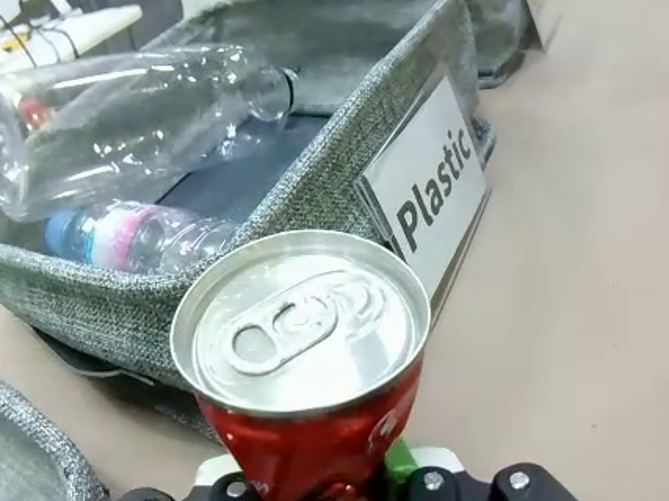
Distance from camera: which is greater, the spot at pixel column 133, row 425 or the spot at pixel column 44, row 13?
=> The spot at pixel column 44, row 13
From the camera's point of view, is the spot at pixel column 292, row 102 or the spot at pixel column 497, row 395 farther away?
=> The spot at pixel column 292, row 102
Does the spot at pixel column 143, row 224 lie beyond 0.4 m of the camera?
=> No
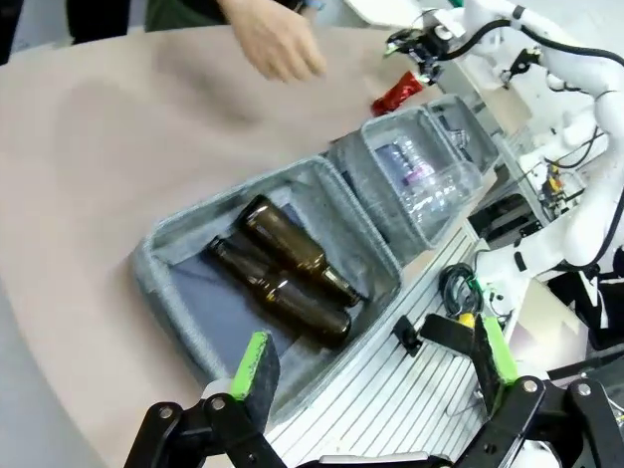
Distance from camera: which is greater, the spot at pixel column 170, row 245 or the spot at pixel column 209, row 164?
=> The spot at pixel column 209, row 164
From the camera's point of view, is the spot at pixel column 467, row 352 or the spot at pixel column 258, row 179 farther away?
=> The spot at pixel column 467, row 352
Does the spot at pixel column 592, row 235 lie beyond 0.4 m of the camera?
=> Yes
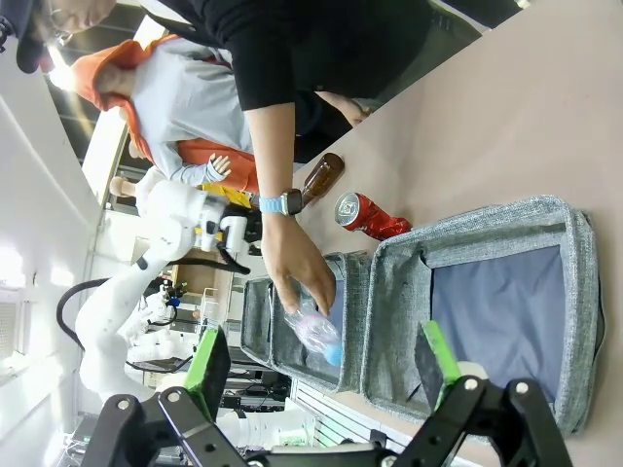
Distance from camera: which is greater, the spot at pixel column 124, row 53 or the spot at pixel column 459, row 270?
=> The spot at pixel column 124, row 53
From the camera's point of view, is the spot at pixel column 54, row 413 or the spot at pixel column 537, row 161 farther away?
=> The spot at pixel column 54, row 413
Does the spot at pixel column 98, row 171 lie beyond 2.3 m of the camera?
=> Yes
